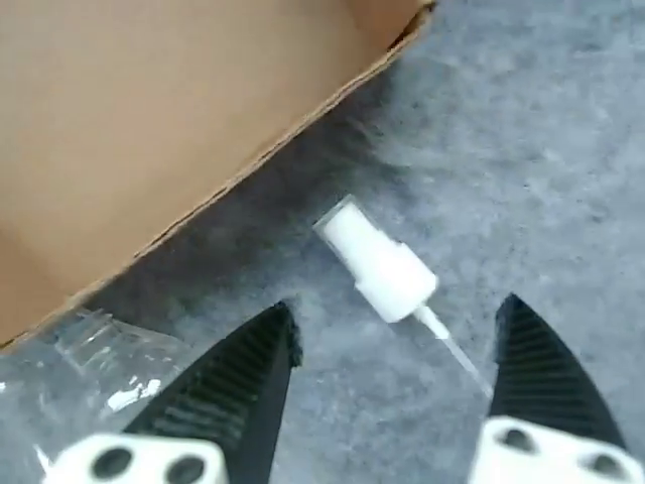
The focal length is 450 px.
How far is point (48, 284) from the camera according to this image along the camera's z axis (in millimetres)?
151

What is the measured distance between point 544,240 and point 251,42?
0.394 ft

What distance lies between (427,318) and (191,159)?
0.098 m

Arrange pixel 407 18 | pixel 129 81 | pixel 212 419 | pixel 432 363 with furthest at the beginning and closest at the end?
1. pixel 432 363
2. pixel 129 81
3. pixel 407 18
4. pixel 212 419

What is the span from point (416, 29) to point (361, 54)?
0.036m

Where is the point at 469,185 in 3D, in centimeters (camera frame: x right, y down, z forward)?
(5.1, -2.0, 15.7)

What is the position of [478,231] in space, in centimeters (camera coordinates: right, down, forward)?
(5.5, -0.4, 16.0)

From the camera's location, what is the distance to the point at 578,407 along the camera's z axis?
0.084 m

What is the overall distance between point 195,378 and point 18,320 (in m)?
0.069

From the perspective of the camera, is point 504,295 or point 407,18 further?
point 504,295

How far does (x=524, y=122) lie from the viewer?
15.5 centimetres

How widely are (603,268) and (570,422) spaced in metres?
0.105

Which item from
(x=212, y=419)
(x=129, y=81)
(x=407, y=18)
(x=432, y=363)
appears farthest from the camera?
(x=432, y=363)

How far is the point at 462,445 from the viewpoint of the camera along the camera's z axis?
17.2 cm

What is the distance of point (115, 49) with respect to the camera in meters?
0.144

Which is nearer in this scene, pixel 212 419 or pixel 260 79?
pixel 212 419

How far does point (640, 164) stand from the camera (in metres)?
0.160

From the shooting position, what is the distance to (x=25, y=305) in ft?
0.452

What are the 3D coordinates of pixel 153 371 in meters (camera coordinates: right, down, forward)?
(-0.060, 0.046, 0.162)

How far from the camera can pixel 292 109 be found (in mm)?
150

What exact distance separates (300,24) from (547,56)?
0.083 m

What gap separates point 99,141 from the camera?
0.148 m
